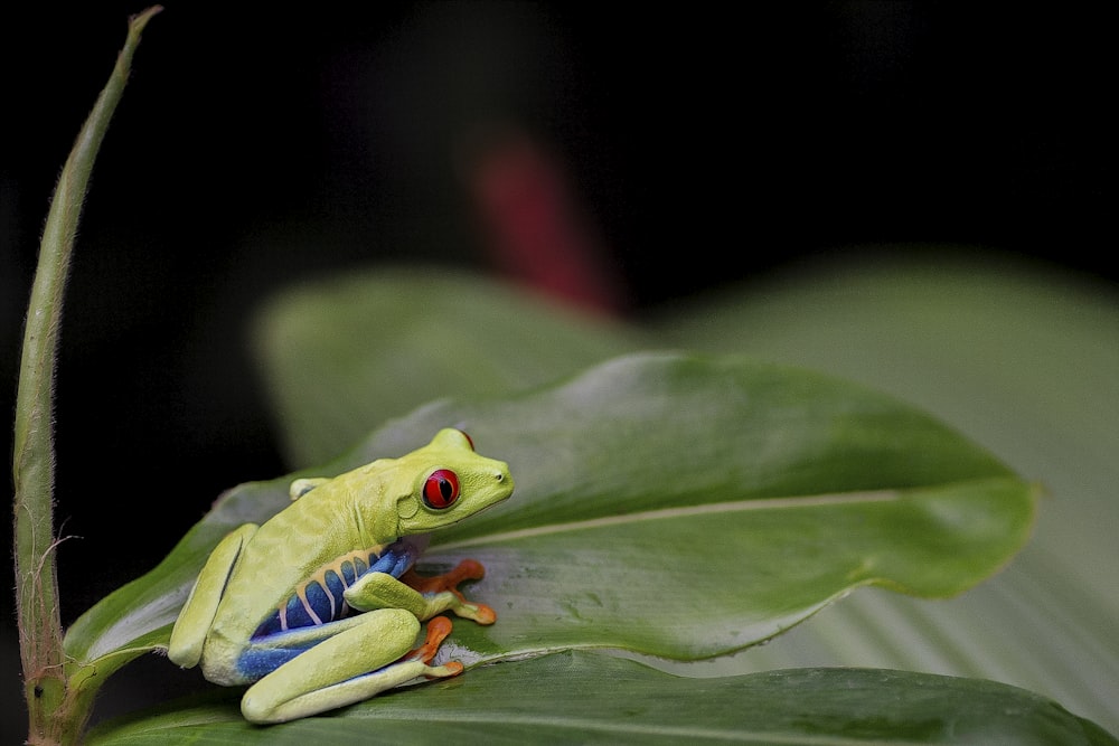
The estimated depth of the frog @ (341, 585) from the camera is 6.2 in.
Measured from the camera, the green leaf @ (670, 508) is 7.1 in away.
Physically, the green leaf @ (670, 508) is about 5.9 in in length.
